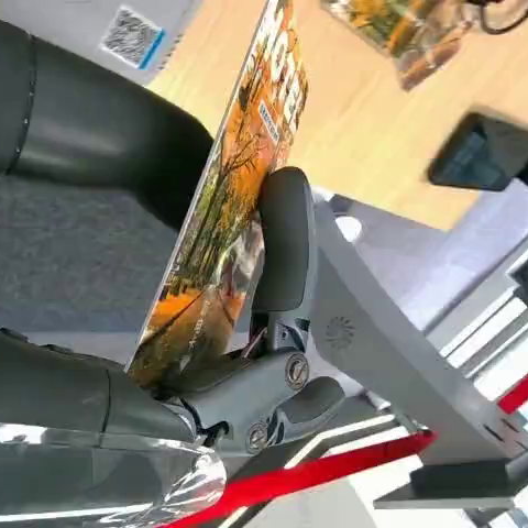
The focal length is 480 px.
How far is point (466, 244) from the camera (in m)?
2.526
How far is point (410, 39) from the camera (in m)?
0.331
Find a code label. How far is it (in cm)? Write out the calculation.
Position in the image: (124, 33)
Edges: (109, 25), (156, 52)
Size in pixels = √((156 - 109)² + (52 - 25)²) = 54 px
Physical size ≈ 2.4 cm
Depth = focal length × physical size / size in pixels = 480 × 2.4 / 54 = 21.3 cm
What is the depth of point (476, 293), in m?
3.094
